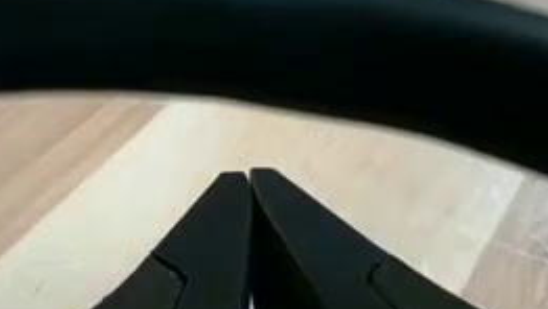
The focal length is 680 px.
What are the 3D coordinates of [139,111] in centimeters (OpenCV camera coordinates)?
(-3.1, -1.0, 15.0)

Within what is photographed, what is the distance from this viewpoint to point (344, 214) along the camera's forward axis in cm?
17.9

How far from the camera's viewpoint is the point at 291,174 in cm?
17.2

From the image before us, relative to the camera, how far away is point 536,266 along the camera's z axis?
21.8cm

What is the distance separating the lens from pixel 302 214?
90 millimetres

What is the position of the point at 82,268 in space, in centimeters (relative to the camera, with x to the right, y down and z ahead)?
(-3.9, 2.3, 13.5)

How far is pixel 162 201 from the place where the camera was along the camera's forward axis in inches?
5.87

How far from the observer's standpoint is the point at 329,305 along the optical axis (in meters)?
0.067

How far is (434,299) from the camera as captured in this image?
0.069 m

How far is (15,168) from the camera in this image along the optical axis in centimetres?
13.1

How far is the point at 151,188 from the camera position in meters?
0.148

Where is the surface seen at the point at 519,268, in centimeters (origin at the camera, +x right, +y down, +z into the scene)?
(7.1, 3.3, 21.4)
